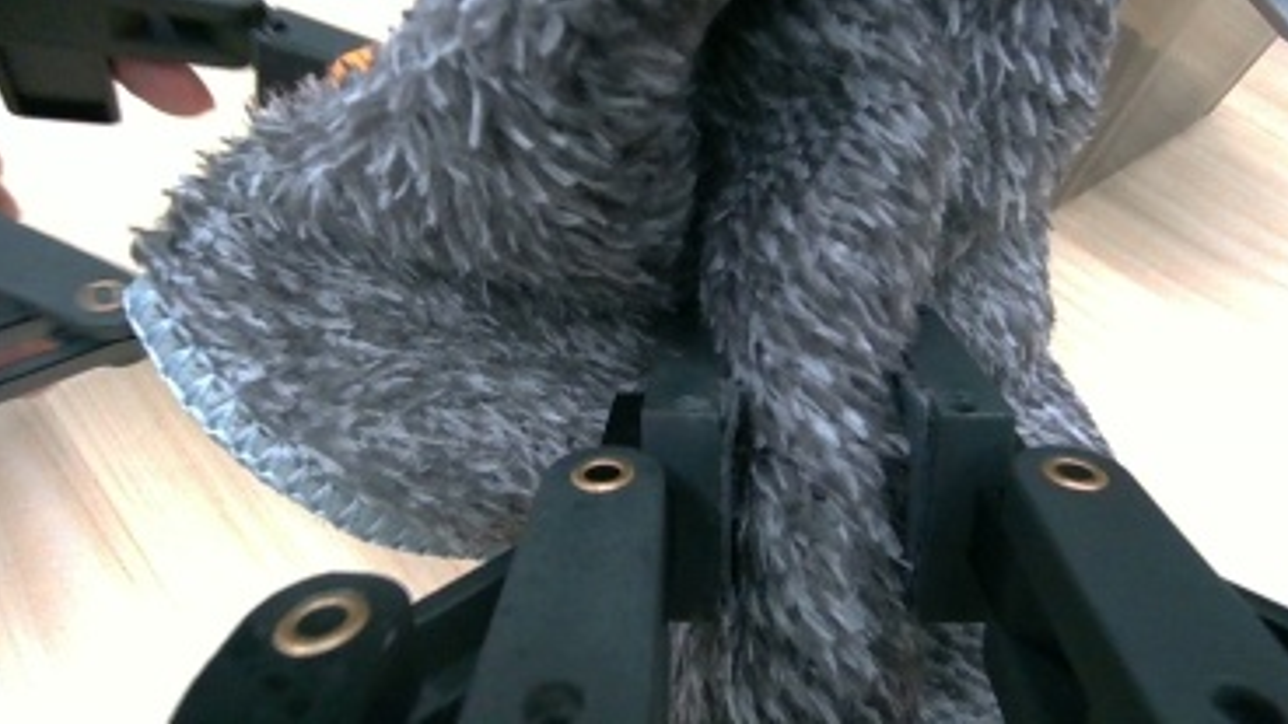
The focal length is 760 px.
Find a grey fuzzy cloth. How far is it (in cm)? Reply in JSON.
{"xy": [726, 96], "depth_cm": 8.6}
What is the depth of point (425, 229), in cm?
8.3
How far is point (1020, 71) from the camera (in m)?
0.09
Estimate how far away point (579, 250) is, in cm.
8.4
